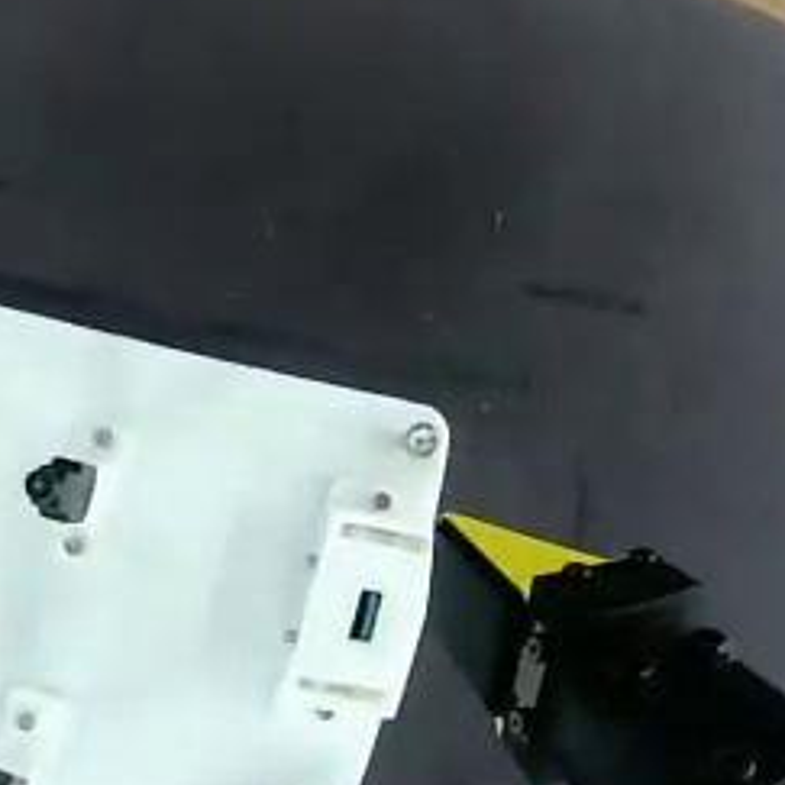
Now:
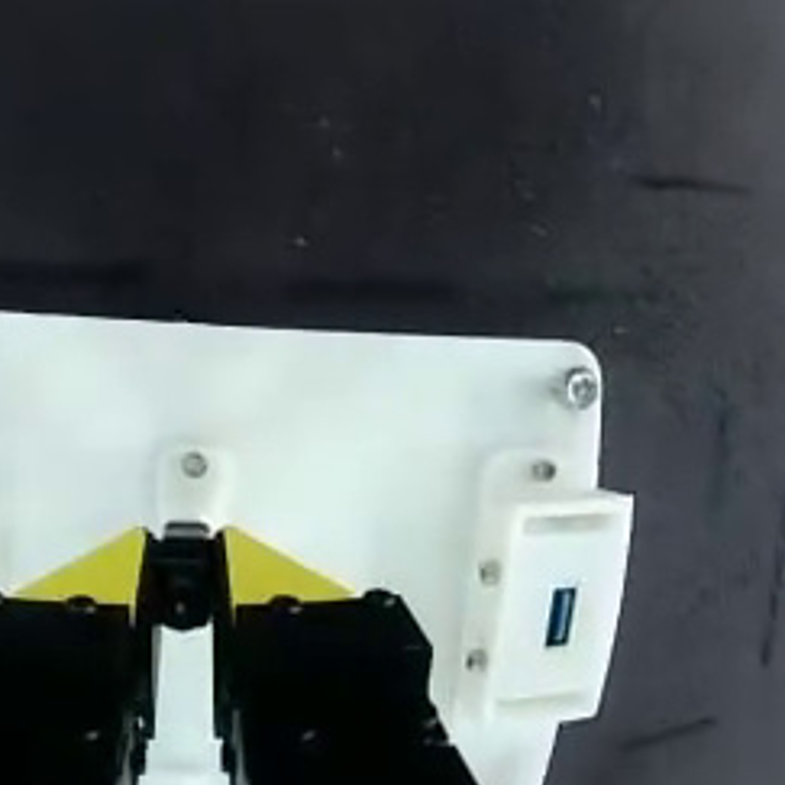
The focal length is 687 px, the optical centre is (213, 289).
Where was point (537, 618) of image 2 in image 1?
[344, 611]
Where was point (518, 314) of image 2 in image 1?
[391, 379]
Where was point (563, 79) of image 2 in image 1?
[472, 198]
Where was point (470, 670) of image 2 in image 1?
[284, 646]
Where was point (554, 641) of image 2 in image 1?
[357, 635]
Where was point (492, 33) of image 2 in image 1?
[417, 155]
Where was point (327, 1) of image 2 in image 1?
[287, 116]
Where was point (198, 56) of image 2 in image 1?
[178, 145]
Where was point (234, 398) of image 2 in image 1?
[145, 396]
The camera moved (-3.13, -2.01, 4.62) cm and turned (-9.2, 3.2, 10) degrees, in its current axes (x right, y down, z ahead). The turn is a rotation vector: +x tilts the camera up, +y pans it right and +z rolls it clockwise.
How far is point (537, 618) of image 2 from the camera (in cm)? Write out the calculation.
Match in image 1: (344, 611)
Lens distortion: too large to triangulate
Depth by eye ≈ 11.5 cm
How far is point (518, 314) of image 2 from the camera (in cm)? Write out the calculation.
Match in image 1: (391, 379)
Lens distortion: too large to triangulate
Depth by eye ≈ 15.4 cm
